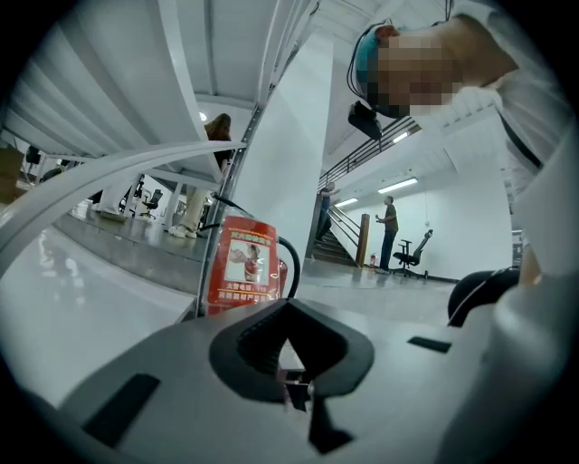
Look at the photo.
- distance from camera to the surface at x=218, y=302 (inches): 5.1
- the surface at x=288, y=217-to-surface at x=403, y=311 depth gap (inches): 14.1
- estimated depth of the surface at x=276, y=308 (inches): 3.4
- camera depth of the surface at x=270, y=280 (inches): 6.8
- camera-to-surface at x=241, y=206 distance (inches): 12.4
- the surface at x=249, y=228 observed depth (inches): 7.5
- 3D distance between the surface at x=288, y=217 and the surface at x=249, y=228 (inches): 6.6
